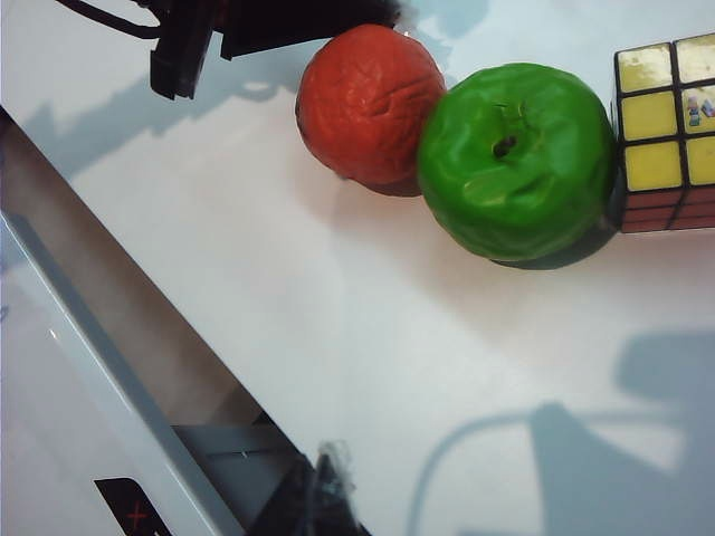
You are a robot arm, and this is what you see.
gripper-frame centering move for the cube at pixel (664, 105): Right: 11.2 cm; up: 3.6 cm.
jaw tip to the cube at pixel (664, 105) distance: 17.0 cm.
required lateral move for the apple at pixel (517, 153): Right.
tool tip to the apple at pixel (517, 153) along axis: 11.9 cm.
